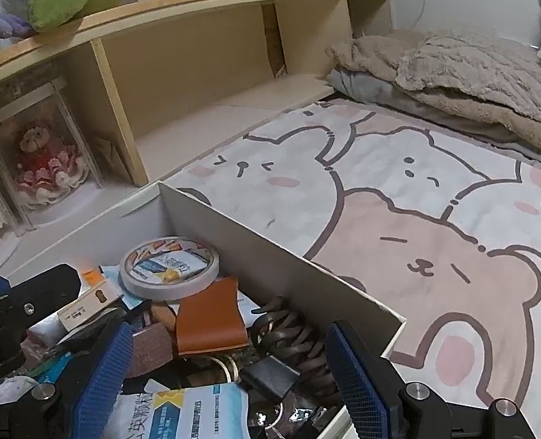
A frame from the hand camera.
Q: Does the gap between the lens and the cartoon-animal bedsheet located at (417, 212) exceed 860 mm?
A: No.
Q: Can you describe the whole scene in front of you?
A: An open white box in the foreground holds a jumble of small things, including a round whitish roll, a flat brown item and a dark coiled cord. Behind it is a bed with a white, tan and pink cartoon-patterned sheet and a rumpled beige and grey cover at the far end. On the left are light wooden shelving and a clear case with a reddish-pink plush figure inside, and black parts of your gripper show at the edges.
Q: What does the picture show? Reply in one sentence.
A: It shows an open white box full of assorted small items next to a bed with a cartoon-patterned sheet, with black gripper parts at the bottom and left edges.
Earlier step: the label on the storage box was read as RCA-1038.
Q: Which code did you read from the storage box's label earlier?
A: The code I read was RCA-1038.
